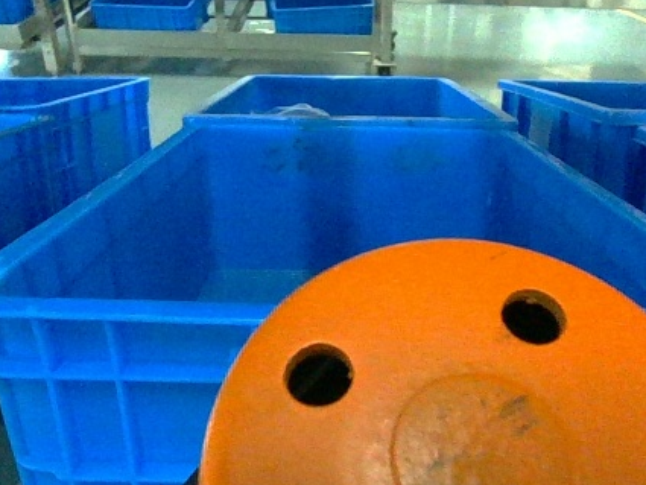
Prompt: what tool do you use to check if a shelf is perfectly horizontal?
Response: a spirit level

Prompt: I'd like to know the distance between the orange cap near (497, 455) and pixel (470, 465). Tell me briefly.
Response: Going straight from the orange cap near (497, 455) to pixel (470, 465) covers 0.003 m.

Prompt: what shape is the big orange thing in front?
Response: it's rounded like a dome, with two round holes visible.

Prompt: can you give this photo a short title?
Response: empty blue bin behind an orange dome

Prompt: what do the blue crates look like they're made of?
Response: they look like they're made of plastic.

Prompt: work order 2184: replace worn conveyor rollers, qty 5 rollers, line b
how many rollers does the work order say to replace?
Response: 5 rollers

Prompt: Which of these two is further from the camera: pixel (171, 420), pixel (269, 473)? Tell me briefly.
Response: Of the pair pixel (171, 420) and pixel (269, 473), the one farther out is pixel (171, 420).

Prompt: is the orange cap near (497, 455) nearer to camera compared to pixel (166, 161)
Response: yes

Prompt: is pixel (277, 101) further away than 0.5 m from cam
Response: yes

